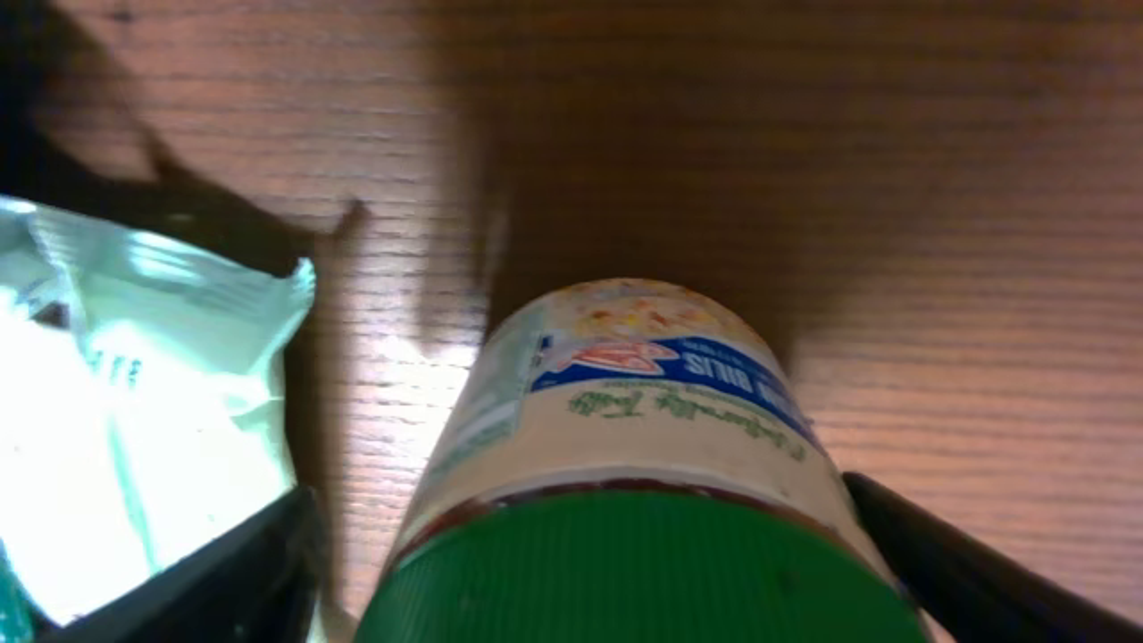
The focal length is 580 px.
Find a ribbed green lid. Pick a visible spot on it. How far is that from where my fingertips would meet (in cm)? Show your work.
Where the fingertips would meet: at (565, 532), depth ≈ 9.5 cm
Ribbed green lid: at (600, 565), depth ≈ 5.1 cm
Forward = object depth - fingertip depth = 5.1 - 9.5 = -4.4 cm
Right of the fingertips ≈ 0.3 cm
Down from the fingertips ≈ -1.3 cm
Total distance = sqrt(forward^2 + right^2 + down^2) = sqrt((-4.4)^2 + 0.3^2 + (-1.3)^2) = 4.6 cm
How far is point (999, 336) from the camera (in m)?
0.11
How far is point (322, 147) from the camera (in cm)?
10.4
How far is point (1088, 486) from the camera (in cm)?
12.3
